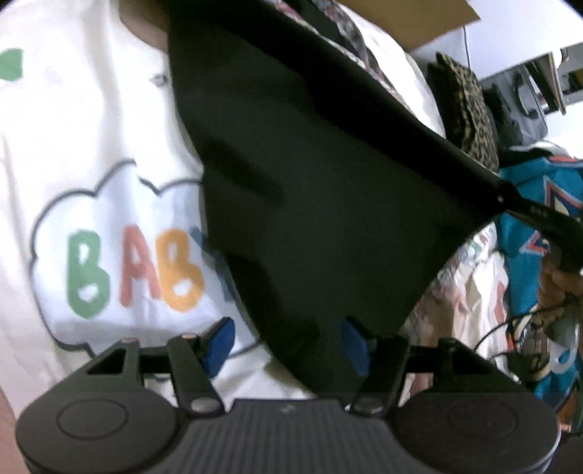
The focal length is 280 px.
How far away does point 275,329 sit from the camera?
0.17 meters

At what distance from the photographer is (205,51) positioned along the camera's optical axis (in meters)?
0.19

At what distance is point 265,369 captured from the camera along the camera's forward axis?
0.557 ft

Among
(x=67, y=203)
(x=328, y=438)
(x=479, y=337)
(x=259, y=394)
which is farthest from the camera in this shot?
(x=479, y=337)

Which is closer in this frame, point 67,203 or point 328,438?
point 328,438

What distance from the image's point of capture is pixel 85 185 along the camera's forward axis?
130mm

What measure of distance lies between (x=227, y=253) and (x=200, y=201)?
3.8 cm

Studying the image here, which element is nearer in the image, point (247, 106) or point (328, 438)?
point (328, 438)

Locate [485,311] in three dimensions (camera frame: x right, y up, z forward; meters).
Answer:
(0.370, -0.134, 0.413)

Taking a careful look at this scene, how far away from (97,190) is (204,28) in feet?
0.56

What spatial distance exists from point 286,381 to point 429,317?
0.21 m

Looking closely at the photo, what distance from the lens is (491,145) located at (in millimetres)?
457

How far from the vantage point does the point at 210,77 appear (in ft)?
0.61

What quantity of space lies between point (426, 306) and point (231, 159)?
10.41 inches

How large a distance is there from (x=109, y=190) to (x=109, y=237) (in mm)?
29

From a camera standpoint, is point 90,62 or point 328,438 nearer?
point 328,438

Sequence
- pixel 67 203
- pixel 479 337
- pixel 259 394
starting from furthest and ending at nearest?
pixel 479 337 → pixel 259 394 → pixel 67 203

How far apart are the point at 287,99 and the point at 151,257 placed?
0.532 ft

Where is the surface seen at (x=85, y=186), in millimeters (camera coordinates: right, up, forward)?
(-123, 32, 130)

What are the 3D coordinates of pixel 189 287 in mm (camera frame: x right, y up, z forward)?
(-62, -30, 156)

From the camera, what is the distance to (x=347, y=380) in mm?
180

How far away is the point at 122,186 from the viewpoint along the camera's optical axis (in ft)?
0.47

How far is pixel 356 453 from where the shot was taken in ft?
0.13
